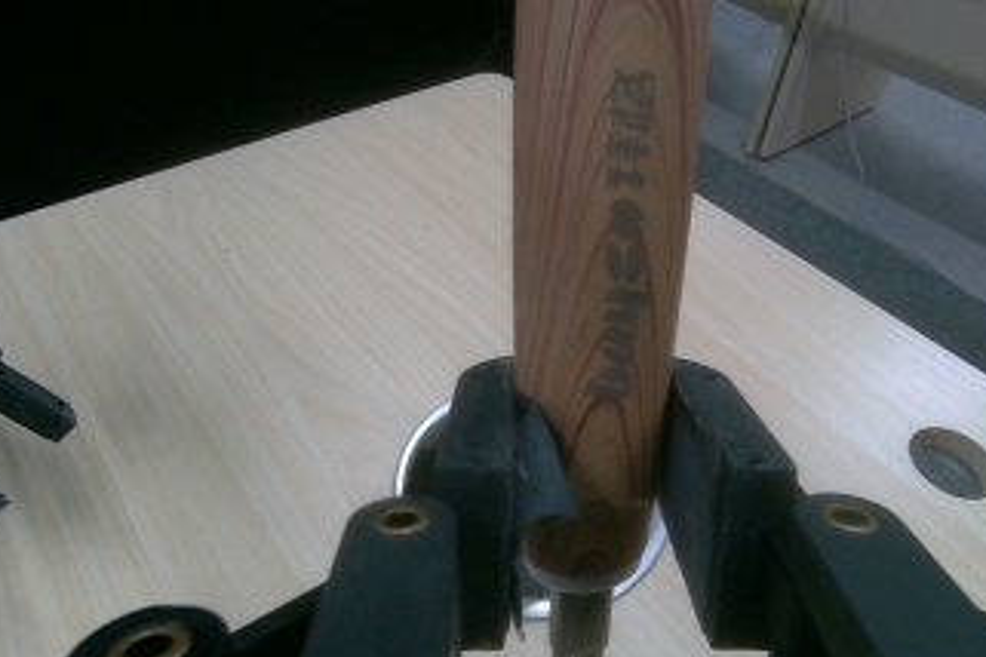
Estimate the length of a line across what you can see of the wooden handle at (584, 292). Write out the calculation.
True span: about 2.1 cm
Endpoints: (514, 290), (676, 296)
Span in pixels = sqrt((676 - 514)^2 + (296 - 290)^2) = 162 px
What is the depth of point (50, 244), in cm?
46.8
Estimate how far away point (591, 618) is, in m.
0.103
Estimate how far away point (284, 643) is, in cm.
6.6
